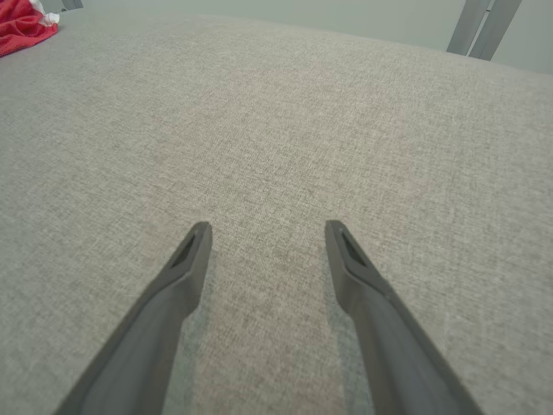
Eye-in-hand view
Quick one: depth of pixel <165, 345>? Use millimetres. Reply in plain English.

Pixel <165, 345> lies at roughly 65 mm from the camera.

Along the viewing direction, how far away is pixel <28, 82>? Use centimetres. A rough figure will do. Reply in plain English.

Relative to the camera, pixel <28, 82> sits at a depth of 21 cm.

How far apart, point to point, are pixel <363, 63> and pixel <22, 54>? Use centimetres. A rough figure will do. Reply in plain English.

Going straight from pixel <363, 63> to pixel <22, 54> covers 33 cm.

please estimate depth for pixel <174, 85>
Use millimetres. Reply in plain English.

The camera is separated from pixel <174, 85> by 199 mm.

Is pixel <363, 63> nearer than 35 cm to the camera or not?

yes

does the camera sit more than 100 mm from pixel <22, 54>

yes

